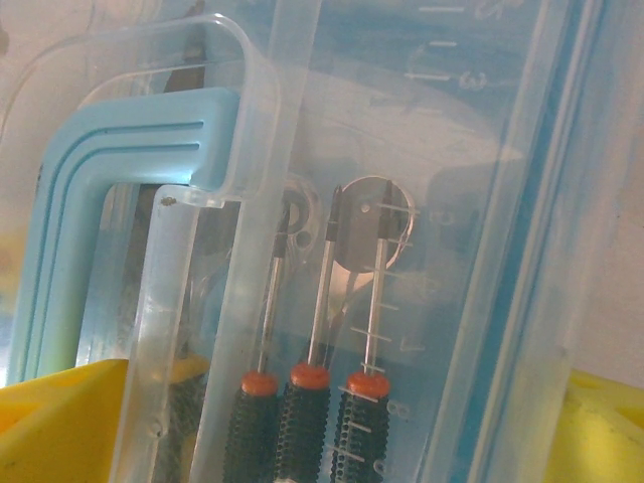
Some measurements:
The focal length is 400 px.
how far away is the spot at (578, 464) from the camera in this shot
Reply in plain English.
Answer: Estimated at 71 millimeters.
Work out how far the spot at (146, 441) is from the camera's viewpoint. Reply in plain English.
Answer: About 87 millimeters.
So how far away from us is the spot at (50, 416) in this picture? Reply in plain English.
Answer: I'd estimate 66 millimeters.
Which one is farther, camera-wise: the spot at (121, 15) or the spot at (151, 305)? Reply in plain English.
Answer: The spot at (121, 15) is the more distant one.
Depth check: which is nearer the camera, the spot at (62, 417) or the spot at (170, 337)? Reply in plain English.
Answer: Should be the spot at (62, 417).
